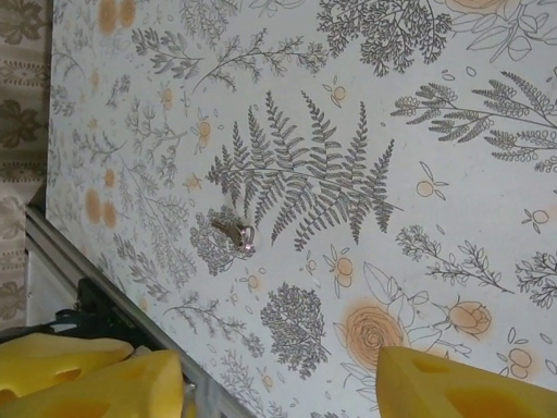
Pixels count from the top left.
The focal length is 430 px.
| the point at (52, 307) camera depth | 59.4 centimeters |
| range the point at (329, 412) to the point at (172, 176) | 21.9 centimeters |
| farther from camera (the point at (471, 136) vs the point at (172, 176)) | the point at (172, 176) |
